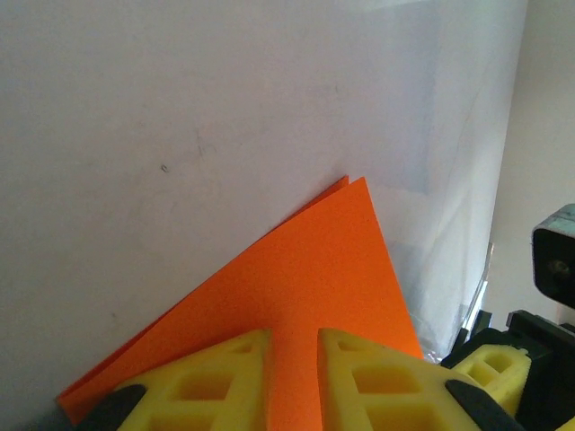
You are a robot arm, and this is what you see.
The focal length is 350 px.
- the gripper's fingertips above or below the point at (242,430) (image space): above
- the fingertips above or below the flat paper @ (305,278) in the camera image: below
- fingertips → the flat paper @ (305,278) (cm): 2.3
